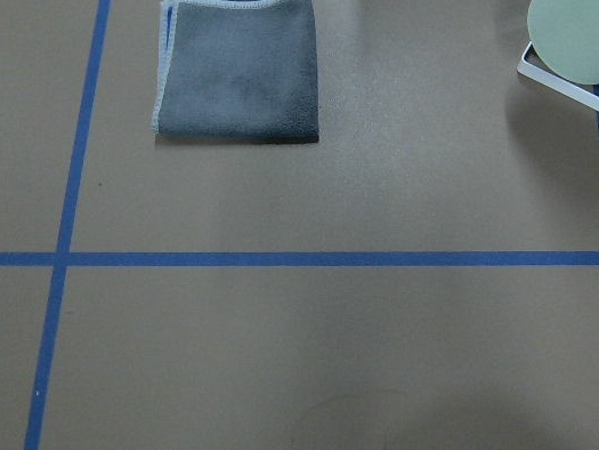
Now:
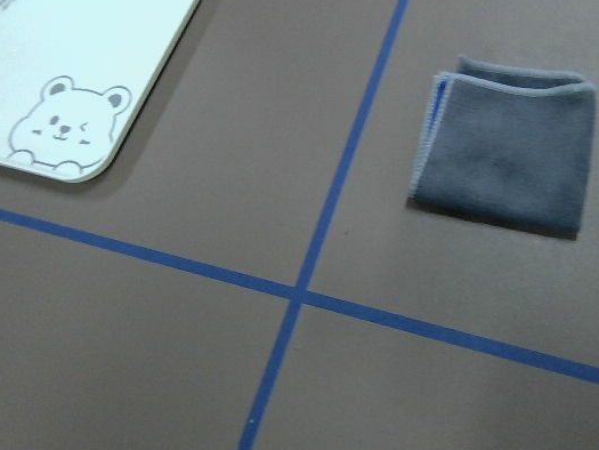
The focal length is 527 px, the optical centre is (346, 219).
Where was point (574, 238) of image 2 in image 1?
[315, 140]
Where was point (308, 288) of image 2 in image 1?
[70, 249]
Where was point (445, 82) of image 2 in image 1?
[171, 8]
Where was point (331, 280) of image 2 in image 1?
[92, 235]
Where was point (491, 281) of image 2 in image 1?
[247, 198]
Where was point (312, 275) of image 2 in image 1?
[71, 236]
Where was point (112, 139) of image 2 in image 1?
out of view
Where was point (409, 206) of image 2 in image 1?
[158, 143]
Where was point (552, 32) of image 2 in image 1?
out of view
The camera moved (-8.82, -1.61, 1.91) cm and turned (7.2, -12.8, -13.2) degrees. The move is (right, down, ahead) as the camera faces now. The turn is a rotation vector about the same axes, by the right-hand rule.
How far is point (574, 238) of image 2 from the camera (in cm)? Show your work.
Same point in image 1: (315, 140)
Lens distortion: small
Without the rotation = (315, 140) rotated by (-7.2, 12.8, 13.2) degrees = (444, 214)
Shift in x = 444 − 574 = -130 px
Pixels from centre = 444 − 346 = 98 px
Depth = (focal length × move right − pixels from centre × move ahead) / shift = (527 × (-8.82) − 98 × 1.91) / (-130) = (-4648.14 − 187.18) / (-130) = -4835.32 / (-130) = 37.2 cm
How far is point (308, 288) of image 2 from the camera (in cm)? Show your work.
Same point in image 1: (70, 249)
Lens distortion: small
Without the rotation = (70, 249) rotated by (-7.2, 12.8, 13.2) degrees = (197, 264)
Shift in x = 197 − 308 = -111 px
Pixels from centre = 197 − 346 = -149 px
Depth = (focal length × move right − pixels from centre × move ahead) / shift = (527 × (-8.82) − (-149) × 1.91) / (-111) = (-4648.14 − (-284.59)) / (-111) = -4363.55 / (-111) = 39.3 cm
